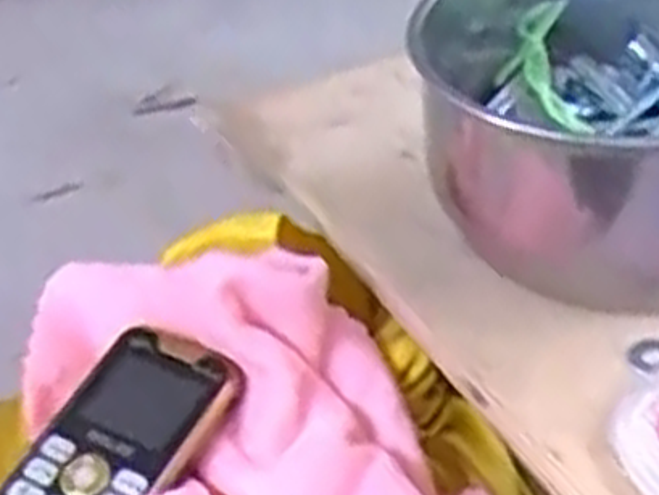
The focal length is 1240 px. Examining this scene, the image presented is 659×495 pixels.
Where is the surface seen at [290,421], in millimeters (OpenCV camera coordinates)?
(-16, 70, 500)

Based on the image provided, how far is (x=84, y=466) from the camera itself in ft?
1.57

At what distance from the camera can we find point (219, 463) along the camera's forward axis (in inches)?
19.06

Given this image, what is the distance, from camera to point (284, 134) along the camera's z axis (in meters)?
0.62

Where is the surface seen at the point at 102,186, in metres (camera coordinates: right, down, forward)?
(-0.292, -0.079, 1.584)

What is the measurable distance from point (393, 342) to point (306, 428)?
6.0cm

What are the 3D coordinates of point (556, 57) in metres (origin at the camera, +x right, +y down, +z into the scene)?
(0.102, -0.085, 0.555)

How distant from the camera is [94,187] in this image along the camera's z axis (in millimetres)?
1575

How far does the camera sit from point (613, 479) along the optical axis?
40.8 centimetres

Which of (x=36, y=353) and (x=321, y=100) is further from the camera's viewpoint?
(x=321, y=100)

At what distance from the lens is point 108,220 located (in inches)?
62.89

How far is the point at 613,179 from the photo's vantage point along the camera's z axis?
465 millimetres

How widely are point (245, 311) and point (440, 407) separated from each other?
109 mm

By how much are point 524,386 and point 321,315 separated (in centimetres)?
9.4

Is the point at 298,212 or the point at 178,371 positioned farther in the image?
the point at 298,212

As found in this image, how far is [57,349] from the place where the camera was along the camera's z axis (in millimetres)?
524

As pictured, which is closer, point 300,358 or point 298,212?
point 300,358

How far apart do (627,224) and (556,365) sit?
0.196ft

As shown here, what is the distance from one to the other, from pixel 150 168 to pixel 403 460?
1173 mm

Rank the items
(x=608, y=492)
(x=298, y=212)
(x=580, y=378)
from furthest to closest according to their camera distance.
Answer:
(x=298, y=212) → (x=580, y=378) → (x=608, y=492)

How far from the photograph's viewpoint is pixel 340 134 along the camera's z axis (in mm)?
610

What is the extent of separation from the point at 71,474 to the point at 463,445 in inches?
6.85

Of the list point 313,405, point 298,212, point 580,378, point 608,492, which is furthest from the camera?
point 298,212
